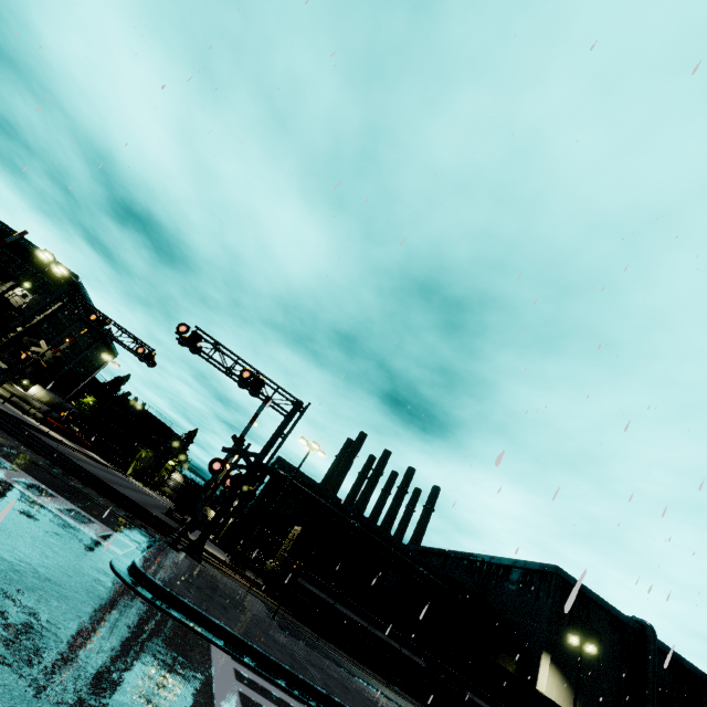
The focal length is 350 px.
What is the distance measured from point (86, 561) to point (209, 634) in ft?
9.77

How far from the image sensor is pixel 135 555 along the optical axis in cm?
1020

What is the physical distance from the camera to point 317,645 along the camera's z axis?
16.1 metres

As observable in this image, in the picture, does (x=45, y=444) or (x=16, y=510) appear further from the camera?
(x=45, y=444)

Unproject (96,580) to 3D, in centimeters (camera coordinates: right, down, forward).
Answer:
(-481, 425, 662)

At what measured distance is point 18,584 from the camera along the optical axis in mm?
4660

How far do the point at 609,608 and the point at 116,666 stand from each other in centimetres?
5040

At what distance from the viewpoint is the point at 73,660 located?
3904 mm

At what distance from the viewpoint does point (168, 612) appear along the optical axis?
730 cm

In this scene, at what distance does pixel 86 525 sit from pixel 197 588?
12.1 feet

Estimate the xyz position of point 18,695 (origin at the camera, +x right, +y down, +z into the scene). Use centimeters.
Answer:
(-282, 288, 297)

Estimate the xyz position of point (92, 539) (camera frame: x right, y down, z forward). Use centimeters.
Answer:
(-676, 481, 914)

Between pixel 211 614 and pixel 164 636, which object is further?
pixel 211 614

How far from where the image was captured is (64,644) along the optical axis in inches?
160

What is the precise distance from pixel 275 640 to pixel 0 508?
7769mm

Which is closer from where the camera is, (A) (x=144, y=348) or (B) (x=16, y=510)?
(B) (x=16, y=510)

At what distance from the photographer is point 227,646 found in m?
7.57

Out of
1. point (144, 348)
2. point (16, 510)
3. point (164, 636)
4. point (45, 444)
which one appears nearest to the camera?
point (164, 636)

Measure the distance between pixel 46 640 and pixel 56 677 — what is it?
0.68 m

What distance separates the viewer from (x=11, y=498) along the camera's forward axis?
8031 millimetres

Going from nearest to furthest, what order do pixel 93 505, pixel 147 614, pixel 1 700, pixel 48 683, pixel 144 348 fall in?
pixel 1 700 < pixel 48 683 < pixel 147 614 < pixel 93 505 < pixel 144 348

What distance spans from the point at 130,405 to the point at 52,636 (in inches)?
3449

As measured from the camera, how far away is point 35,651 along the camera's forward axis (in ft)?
12.0
